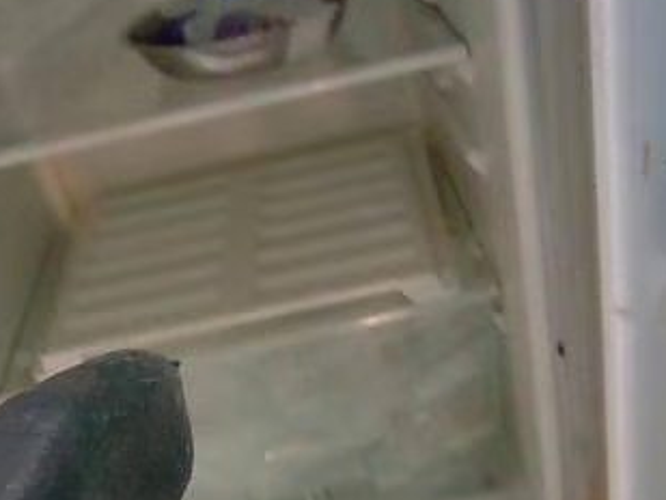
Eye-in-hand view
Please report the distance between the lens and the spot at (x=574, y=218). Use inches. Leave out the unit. 17.4
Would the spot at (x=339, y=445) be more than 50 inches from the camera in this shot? No
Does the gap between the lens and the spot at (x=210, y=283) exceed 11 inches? Yes
